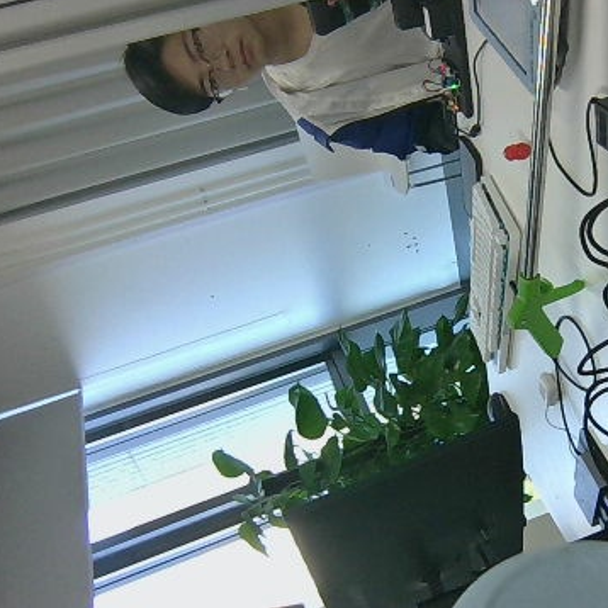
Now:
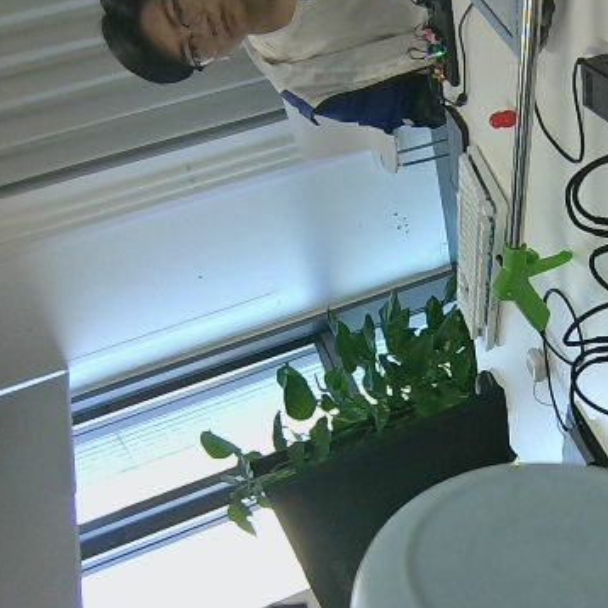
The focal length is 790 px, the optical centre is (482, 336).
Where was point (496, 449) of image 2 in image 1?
[510, 473]
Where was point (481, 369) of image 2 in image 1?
[493, 391]
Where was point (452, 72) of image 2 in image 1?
[466, 103]
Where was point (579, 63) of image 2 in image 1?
[593, 102]
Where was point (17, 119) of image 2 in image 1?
[34, 142]
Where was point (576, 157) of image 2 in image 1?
[589, 190]
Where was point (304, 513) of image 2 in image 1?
[322, 538]
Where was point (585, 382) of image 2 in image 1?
[598, 410]
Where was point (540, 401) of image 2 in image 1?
[553, 425]
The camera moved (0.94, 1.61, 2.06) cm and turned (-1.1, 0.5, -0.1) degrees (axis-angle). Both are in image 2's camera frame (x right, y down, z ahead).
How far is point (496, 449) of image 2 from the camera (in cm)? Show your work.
In image 1: (510, 473)
Lens distortion: small
With the camera's turn undone = (510, 473) rotated by (1.1, -0.5, 0.1) degrees = (503, 457)
Shift in y = 457 − 449 = 8 px, too small to triangulate
Depth ≈ 107.1 cm
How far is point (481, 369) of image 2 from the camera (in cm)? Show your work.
In image 1: (493, 391)
Lens distortion: small
With the camera's turn undone = (493, 391) rotated by (1.1, -0.5, 0.1) degrees = (486, 376)
Shift in y = 376 − 369 = 7 px, too small to triangulate
Depth ≈ 167.7 cm
